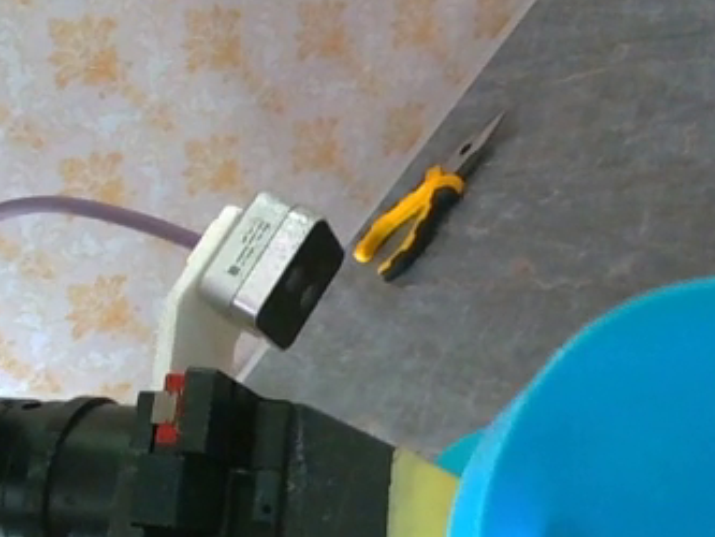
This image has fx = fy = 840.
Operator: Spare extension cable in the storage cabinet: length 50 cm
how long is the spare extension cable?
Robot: 50 cm
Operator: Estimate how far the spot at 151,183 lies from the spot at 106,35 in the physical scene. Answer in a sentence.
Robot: My estimate is 0.110 m.
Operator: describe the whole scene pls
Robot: A pair of needle-nose pliers with yellow and black handles lies on a grey surface next to a wall with floral wallpaper. Part of a black gripper with a yellowish tip and a silver camera-like module on a white bracket are on the left. A large blue rounded object fills the lower right.
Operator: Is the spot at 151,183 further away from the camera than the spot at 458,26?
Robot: No.
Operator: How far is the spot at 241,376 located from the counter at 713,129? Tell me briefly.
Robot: About 0.412 m.
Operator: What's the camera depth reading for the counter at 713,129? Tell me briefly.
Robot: 0.539 m or so.
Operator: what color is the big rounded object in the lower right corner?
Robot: Bright blue
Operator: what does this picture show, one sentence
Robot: A wrist-camera style view of a black gripper at a blue rounded object, with yellow and black pliers lying on a grey surface nearby.
